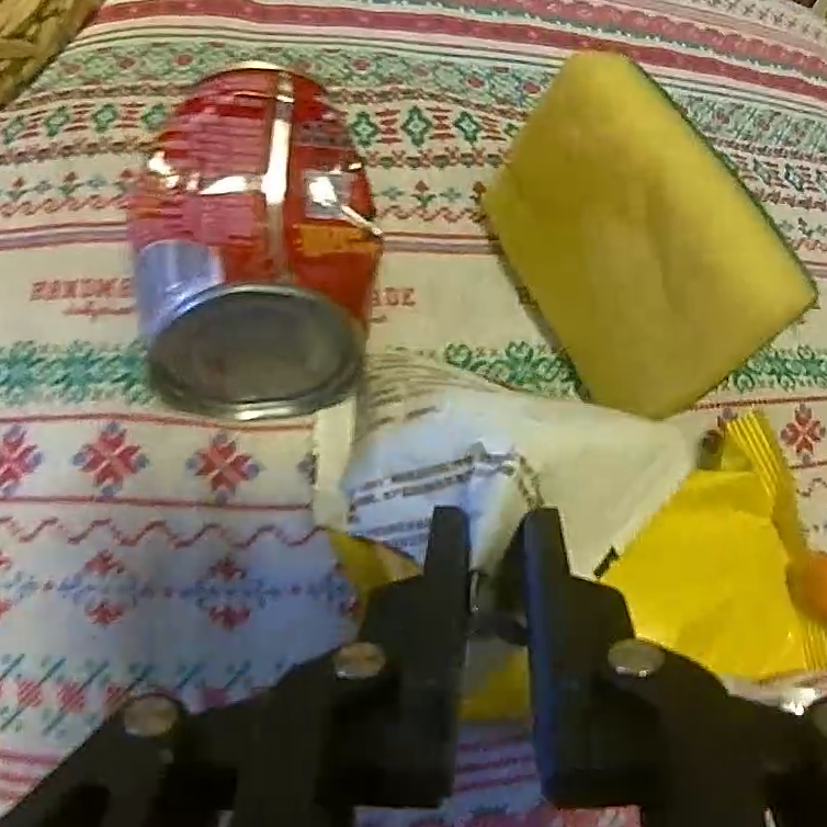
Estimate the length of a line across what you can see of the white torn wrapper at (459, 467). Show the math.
Physical span ≈ 8.3 cm
Endpoints: (315, 433), (654, 513)
Span in pixels = √((654 − 315)² + (513 − 433)²) = 348 px
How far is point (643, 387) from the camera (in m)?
0.16
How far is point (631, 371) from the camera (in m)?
0.16
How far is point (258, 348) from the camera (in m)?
0.14
